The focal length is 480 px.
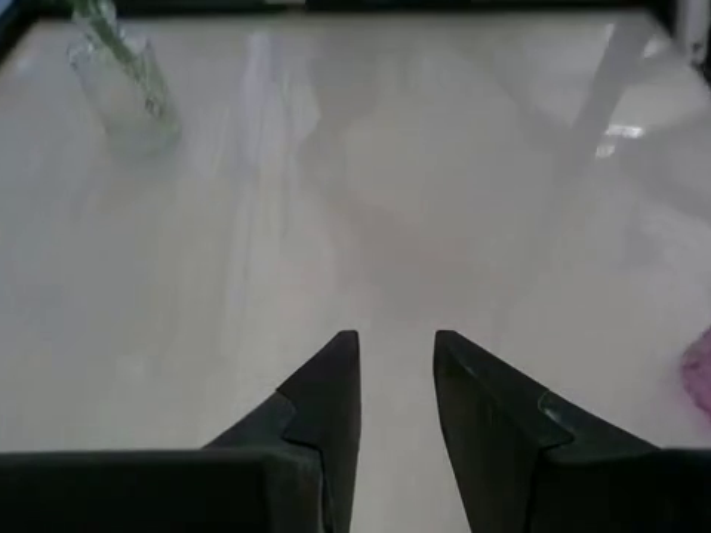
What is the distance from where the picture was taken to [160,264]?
0.349 m

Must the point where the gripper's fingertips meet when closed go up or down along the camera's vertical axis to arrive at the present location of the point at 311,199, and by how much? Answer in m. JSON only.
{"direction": "up", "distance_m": 0.074}

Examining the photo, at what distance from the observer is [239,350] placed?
12.17 inches

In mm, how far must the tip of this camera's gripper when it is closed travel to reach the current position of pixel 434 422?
190

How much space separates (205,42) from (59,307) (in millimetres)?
341

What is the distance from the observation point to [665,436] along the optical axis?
0.907 feet

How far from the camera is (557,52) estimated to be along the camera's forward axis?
50.9 centimetres

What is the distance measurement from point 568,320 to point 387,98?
26.8 cm

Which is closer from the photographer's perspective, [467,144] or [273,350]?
[273,350]

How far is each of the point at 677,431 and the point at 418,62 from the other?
1.306 feet

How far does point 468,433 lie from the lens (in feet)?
0.271

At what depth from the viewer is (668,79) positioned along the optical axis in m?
0.480

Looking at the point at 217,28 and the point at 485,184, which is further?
the point at 217,28

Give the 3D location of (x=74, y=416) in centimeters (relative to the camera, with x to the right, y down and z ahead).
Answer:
(-16.7, 9.0, 28.2)

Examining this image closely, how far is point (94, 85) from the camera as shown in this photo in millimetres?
367

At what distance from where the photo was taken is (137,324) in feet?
1.047

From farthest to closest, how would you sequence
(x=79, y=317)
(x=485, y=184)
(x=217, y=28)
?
(x=217, y=28) → (x=485, y=184) → (x=79, y=317)

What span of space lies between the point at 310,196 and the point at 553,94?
26.5 cm

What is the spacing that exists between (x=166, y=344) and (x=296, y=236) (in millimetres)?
121

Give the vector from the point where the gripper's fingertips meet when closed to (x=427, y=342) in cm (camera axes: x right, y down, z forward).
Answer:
(3.7, 2.9, 20.3)

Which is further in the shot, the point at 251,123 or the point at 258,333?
the point at 251,123

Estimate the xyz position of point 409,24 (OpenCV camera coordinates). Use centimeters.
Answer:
(6.1, -27.4, 54.4)

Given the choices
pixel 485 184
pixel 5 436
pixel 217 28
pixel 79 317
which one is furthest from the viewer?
pixel 217 28

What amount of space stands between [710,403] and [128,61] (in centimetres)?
45.8

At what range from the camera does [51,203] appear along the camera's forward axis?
0.384m

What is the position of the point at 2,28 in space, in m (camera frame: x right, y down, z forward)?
(-0.384, -0.258, 0.515)

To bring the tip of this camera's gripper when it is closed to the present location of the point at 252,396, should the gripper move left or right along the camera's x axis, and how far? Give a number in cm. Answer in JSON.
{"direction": "left", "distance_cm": 7.2}
